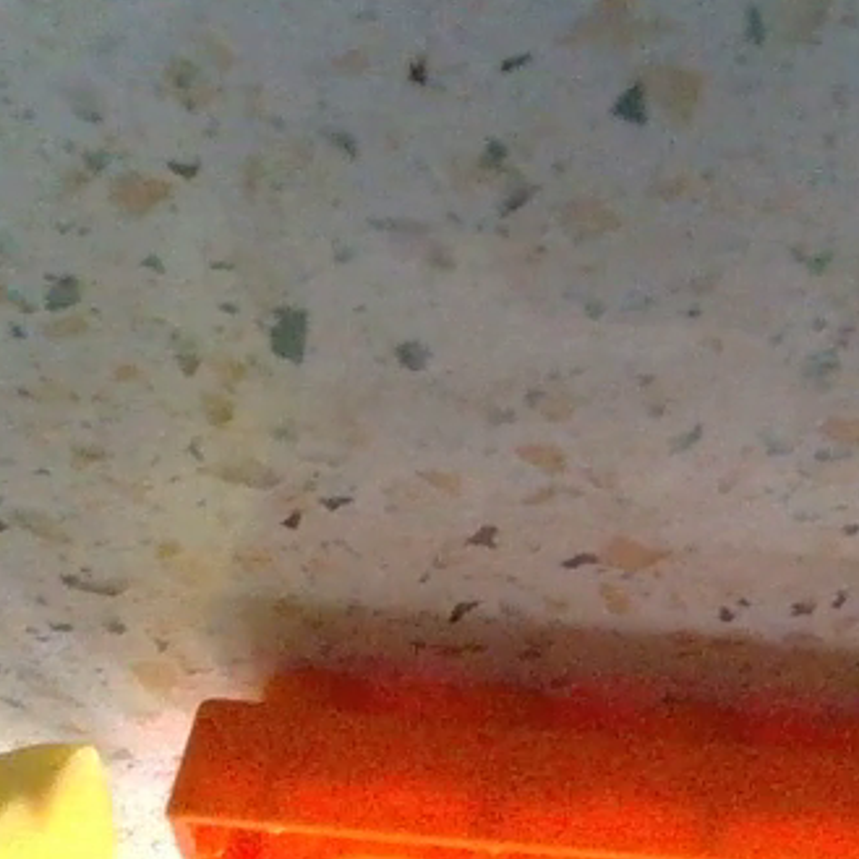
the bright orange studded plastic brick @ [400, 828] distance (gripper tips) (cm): 2.4
